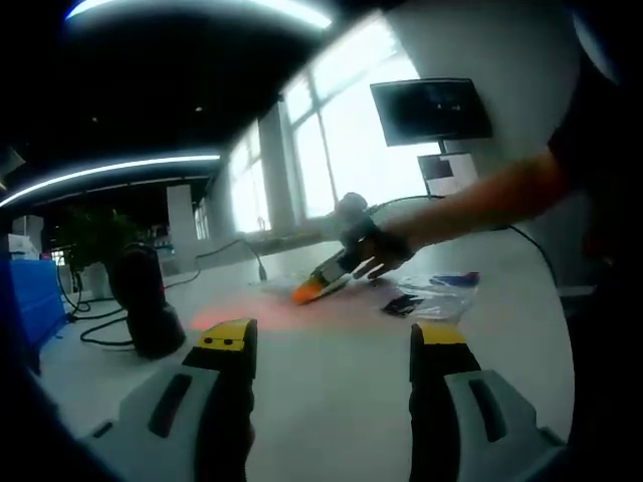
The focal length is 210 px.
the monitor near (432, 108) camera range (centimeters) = 70.4
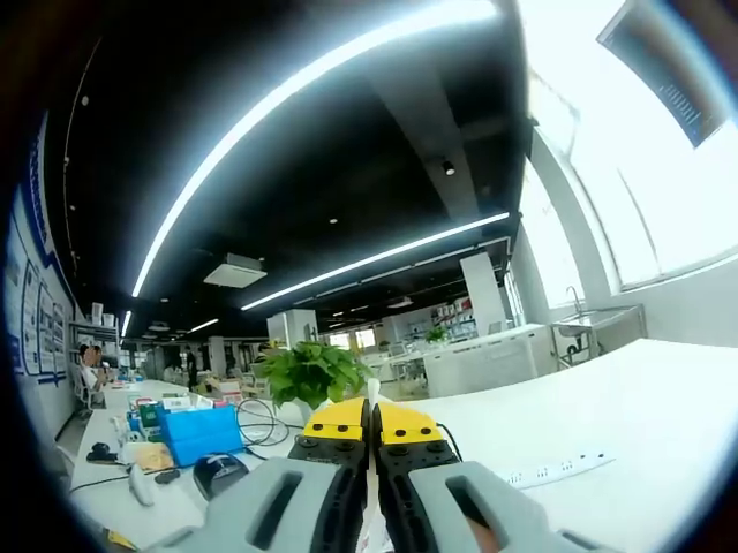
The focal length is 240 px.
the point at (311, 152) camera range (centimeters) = 204.1
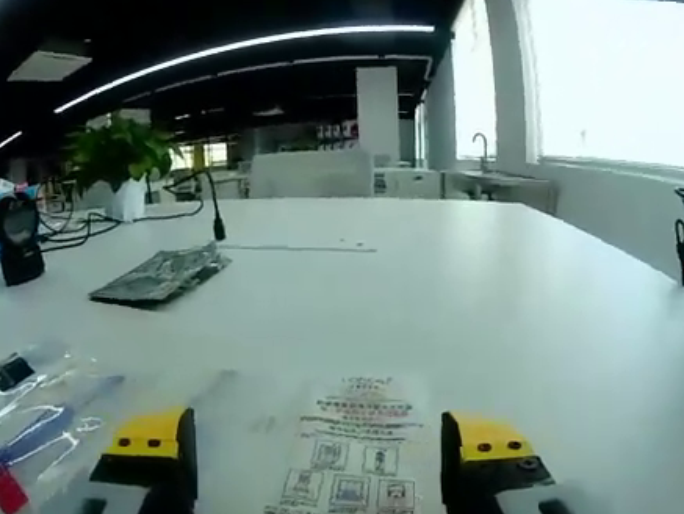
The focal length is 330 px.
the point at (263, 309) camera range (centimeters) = 27.8
